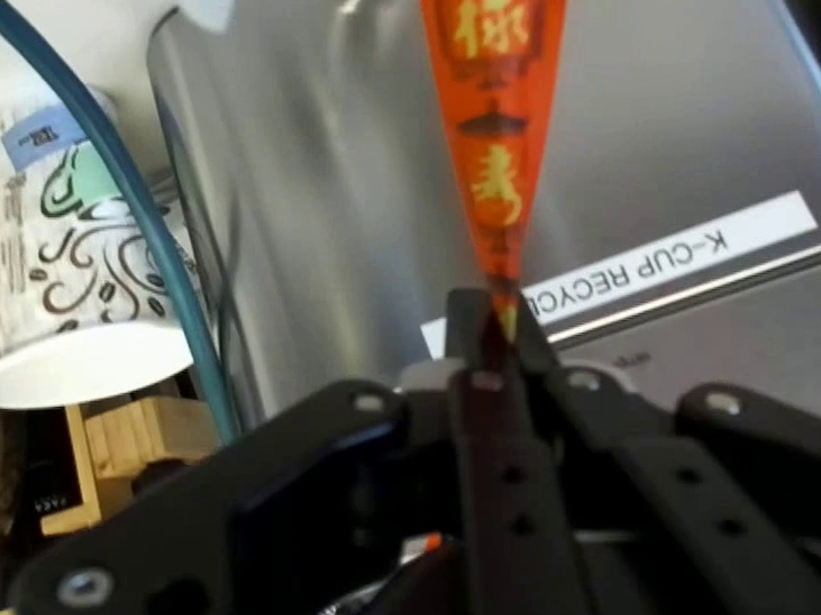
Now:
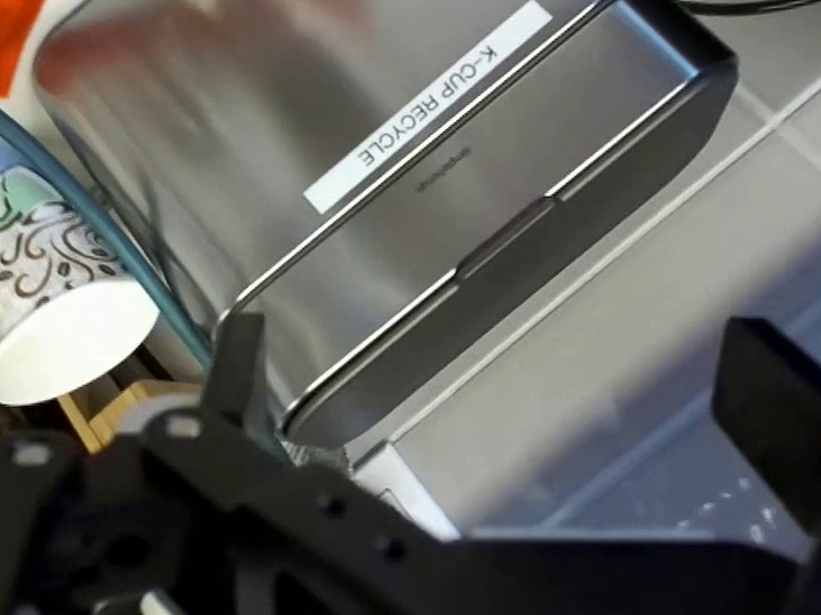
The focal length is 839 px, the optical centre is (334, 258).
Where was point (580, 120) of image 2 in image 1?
[805, 376]
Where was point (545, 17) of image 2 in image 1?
[807, 222]
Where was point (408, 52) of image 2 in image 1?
[611, 197]
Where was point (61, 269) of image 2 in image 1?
[104, 290]
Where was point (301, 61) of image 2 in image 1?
hidden
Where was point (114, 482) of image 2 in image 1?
on the gripper
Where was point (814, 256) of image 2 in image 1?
out of view
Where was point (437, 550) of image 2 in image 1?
on the gripper
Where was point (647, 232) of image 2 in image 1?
hidden
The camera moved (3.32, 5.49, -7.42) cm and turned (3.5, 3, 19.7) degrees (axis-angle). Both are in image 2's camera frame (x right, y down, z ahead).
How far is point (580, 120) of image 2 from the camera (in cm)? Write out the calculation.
Match in image 1: (805, 376)
Lens distortion: small
Corrected for the turn = (805, 376) rotated by (-3.5, -3, -19.7) degrees = (772, 268)
Parallax in x = 772 - 580 = 192 px
Pixels from centre = 772 - 334 = 438 px
Depth = (focal length * move right - pixels from centre * move ahead) / parallax = (839 * 3.32 - 438 * (-7.42)) / 192 = (2785.48 - (-3249.96)) / 192 = 6035.44 / 192 = 31.4 cm
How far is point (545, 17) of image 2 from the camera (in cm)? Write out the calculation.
Match in image 1: (807, 222)
Lens distortion: small
Corrected for the turn = (807, 222) rotated by (-3.5, -3, -19.7) degrees = (719, 128)
Parallax in x = 719 - 545 = 174 px
Pixels from centre = 719 - 334 = 385 px
Depth = (focal length * move right - pixels from centre * move ahead) / parallax = (839 * 3.32 - 385 * (-7.42)) / 174 = (2785.48 - (-2856.7)) / 174 = 5642.18 / 174 = 32.4 cm
